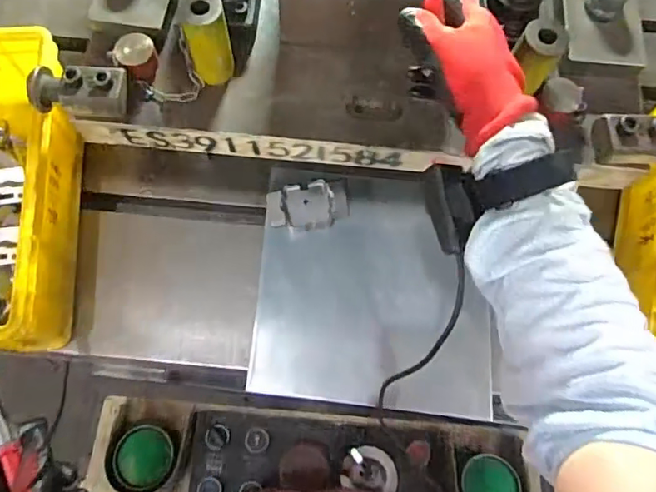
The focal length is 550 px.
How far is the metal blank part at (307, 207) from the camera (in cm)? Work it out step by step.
Edge pixels: (266, 213), (347, 199)
Real size ≈ 9.7 cm
Apparent size = √((347 − 266)² + (213 − 199)²) = 82 px
Depth = focal length × real size / apparent size = 550 × 9.7 / 82 = 65.1 cm
